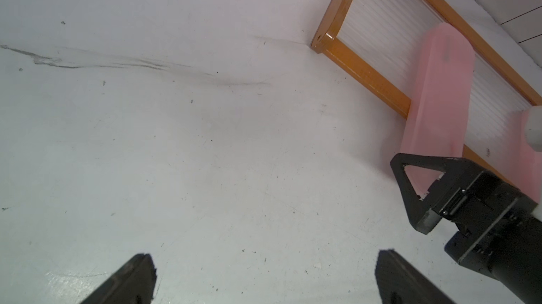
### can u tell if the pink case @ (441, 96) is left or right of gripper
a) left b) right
b) right

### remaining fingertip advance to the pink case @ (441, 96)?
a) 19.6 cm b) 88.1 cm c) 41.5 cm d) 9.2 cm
a) 19.6 cm

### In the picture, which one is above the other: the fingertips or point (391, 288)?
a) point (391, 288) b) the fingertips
b) the fingertips

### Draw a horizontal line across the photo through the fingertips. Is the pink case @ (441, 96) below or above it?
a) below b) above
b) above

